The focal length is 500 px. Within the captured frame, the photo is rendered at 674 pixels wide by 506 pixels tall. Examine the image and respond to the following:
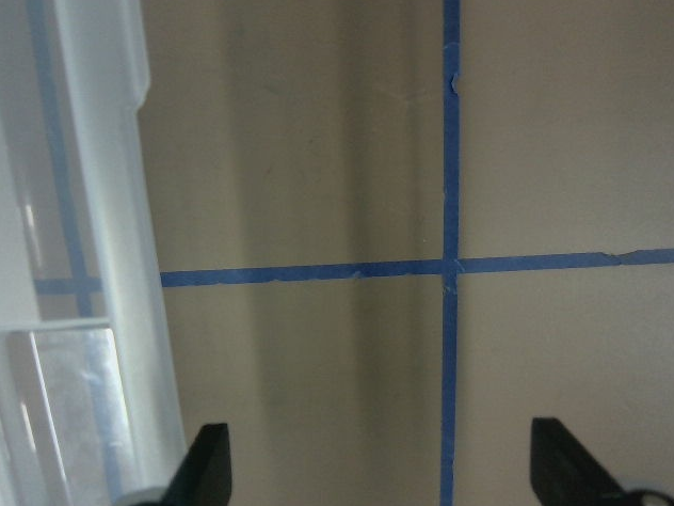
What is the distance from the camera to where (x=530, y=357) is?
343mm

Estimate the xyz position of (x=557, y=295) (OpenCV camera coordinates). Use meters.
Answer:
(0.148, 0.028, 0.333)

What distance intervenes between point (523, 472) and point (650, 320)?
0.142m

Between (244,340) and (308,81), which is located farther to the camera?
(244,340)

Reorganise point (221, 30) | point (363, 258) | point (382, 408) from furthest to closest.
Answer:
point (382, 408), point (363, 258), point (221, 30)

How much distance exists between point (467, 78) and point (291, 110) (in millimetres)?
108

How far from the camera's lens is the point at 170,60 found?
28.8 centimetres

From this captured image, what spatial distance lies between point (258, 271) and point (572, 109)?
0.723ft

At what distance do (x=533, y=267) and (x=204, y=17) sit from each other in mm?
255

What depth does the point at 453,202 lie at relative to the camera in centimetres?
31.5

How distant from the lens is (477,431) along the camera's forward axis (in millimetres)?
355

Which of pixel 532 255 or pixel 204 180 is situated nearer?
pixel 204 180

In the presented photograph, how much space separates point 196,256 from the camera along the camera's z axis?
315 millimetres

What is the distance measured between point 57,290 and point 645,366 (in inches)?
15.82

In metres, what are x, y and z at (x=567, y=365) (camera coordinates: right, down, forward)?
(0.161, 0.079, 0.346)

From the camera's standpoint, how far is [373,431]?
35.1 cm

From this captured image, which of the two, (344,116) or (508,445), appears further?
(508,445)

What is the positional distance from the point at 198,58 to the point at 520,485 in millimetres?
367

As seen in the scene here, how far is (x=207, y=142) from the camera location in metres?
0.299

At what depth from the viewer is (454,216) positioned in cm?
31.7

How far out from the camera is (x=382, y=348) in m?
0.336

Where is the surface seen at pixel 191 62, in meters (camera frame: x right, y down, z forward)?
(-0.085, -0.111, 0.289)

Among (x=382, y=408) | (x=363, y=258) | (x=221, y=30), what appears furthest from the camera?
(x=382, y=408)
